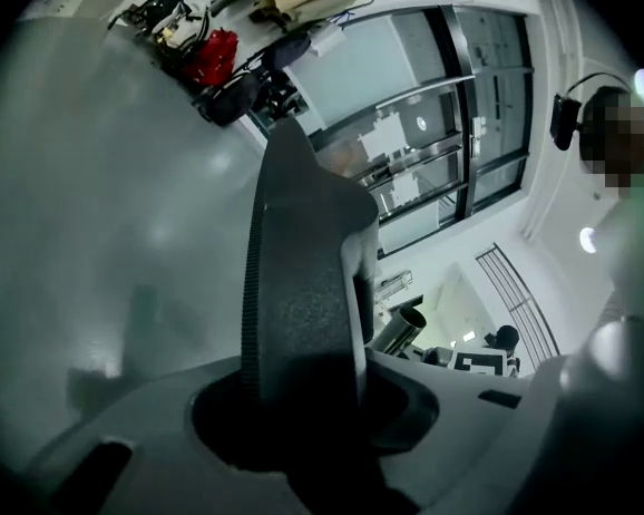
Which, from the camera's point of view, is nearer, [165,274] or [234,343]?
[165,274]

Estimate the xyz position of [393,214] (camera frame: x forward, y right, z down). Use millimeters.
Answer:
(2667, 1203, -721)

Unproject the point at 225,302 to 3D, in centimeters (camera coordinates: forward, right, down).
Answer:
(45.9, -29.6, 13.9)

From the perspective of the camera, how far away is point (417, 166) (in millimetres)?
2059

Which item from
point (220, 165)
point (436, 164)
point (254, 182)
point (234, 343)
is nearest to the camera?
point (234, 343)

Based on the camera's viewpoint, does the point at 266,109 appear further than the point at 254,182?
Yes

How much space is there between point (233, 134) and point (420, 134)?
2162 mm

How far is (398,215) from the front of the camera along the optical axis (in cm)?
264.6

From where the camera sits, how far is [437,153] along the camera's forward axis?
191.5 centimetres

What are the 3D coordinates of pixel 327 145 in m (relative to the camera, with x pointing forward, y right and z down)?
(1.745, 0.069, -1.298)

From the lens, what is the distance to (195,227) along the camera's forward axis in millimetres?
470

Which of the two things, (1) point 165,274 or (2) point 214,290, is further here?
(2) point 214,290

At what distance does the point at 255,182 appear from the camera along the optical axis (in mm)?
1055

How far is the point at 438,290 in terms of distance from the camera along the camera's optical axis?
17.073 feet

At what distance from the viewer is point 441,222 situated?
3072mm

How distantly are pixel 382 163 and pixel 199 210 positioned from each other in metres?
2.216

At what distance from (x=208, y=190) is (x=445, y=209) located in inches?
145.20

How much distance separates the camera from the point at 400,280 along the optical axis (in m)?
3.533

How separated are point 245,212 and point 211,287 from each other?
0.480 m

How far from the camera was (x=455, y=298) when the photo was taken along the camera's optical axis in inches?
186.29

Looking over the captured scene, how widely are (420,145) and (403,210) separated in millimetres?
1048

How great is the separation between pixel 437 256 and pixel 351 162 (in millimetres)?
2783

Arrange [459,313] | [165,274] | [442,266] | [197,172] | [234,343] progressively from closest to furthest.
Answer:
[165,274] → [234,343] → [197,172] → [442,266] → [459,313]
